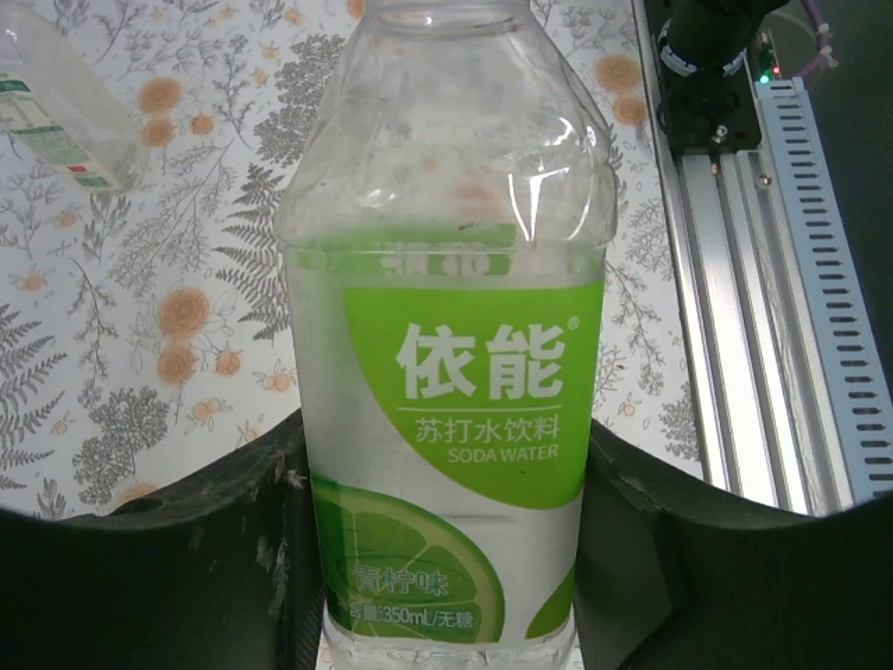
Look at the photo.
I'd like to know the width of the green label near (x=482, y=376). Answer in inches. Digits only.
1.4
